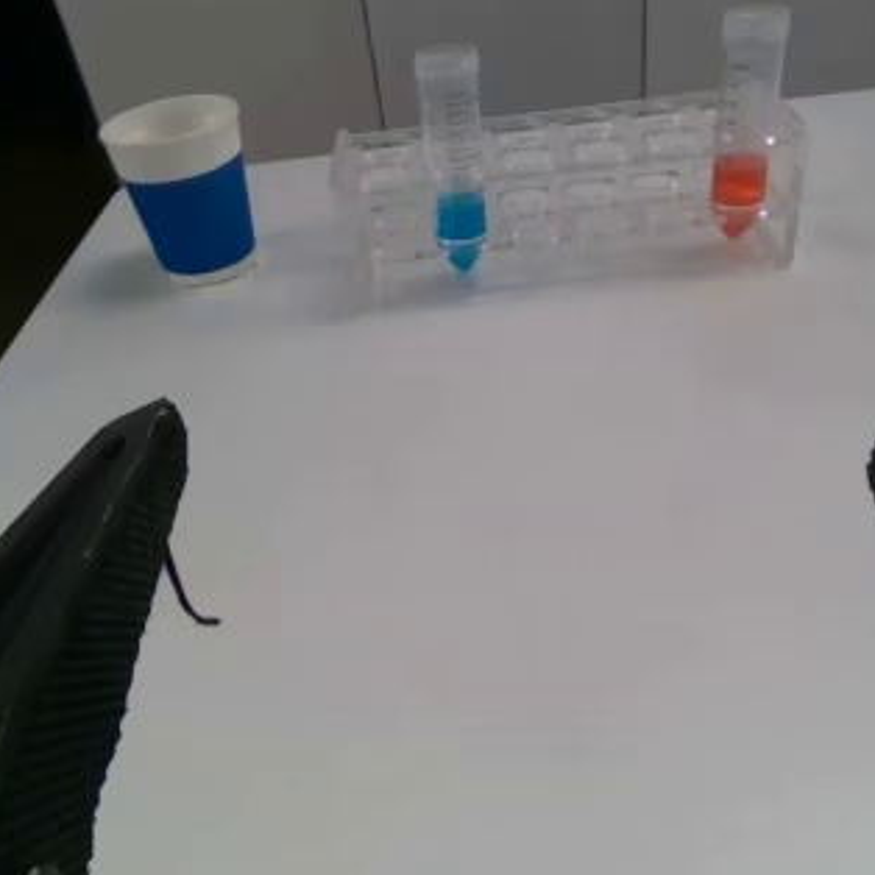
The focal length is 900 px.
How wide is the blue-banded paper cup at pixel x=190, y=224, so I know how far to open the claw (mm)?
63 millimeters
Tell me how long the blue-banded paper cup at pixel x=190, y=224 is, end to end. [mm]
110 millimeters
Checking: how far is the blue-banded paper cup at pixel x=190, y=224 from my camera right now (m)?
0.509 meters
